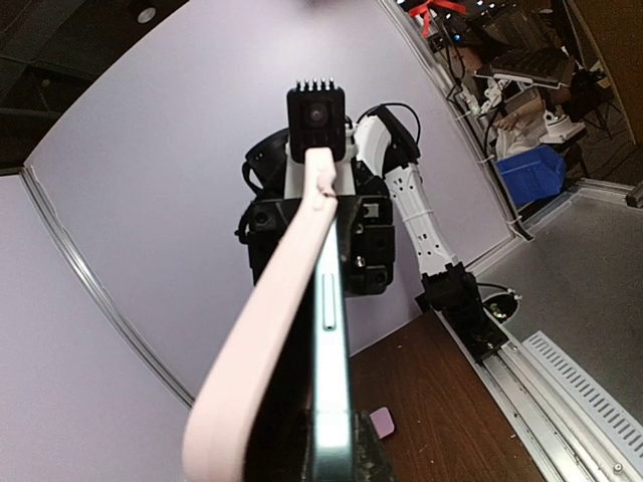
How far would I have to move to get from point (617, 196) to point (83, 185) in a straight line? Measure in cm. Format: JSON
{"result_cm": 136}
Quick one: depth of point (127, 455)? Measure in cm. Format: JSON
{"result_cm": 58}
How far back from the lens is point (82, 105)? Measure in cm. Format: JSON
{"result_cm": 68}
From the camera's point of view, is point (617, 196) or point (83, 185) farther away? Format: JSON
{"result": "point (83, 185)"}
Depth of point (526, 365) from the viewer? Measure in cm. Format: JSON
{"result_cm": 44}
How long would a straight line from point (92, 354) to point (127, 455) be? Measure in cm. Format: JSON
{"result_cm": 27}
